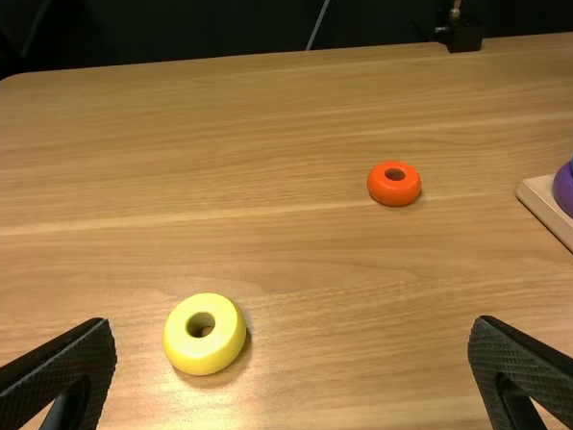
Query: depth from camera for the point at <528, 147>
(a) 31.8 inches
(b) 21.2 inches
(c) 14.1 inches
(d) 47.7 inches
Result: (c) 14.1 inches
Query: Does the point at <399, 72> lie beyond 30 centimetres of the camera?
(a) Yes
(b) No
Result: (a) Yes
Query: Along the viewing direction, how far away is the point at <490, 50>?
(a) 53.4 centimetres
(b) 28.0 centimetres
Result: (a) 53.4 centimetres
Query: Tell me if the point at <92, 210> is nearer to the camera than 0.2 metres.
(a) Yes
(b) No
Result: (b) No
